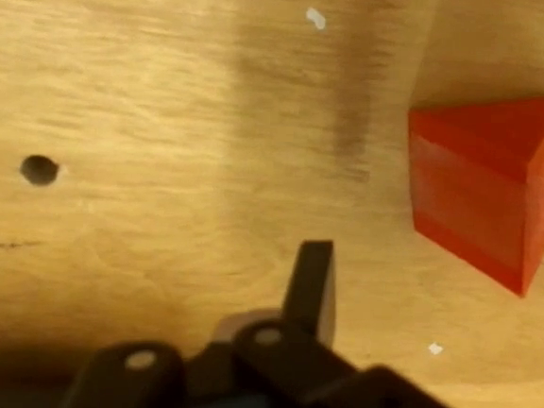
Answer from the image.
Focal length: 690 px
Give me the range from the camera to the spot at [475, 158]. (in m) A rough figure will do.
0.17
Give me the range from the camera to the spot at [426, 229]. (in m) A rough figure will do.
0.20
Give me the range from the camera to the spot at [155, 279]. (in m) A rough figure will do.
0.22
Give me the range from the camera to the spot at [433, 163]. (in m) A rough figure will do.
0.18
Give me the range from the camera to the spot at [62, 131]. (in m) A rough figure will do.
0.20
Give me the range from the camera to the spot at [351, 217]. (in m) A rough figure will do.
0.21
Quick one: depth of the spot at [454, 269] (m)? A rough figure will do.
0.22
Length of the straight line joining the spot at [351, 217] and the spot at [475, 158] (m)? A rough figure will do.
0.05
